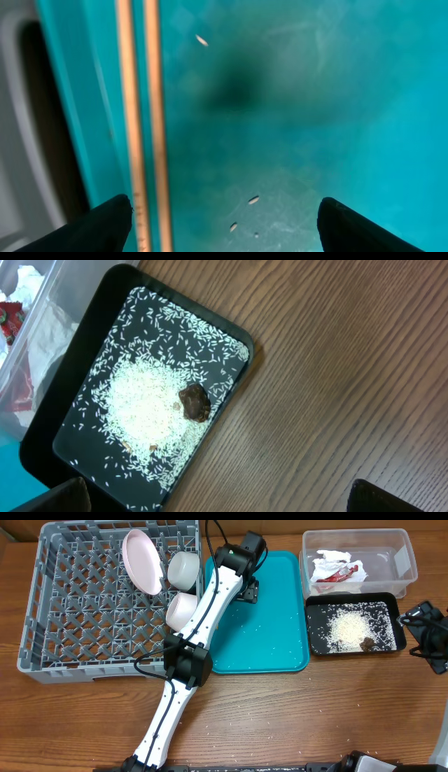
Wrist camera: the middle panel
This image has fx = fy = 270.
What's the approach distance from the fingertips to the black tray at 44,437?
21.6 centimeters
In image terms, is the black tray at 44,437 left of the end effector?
yes
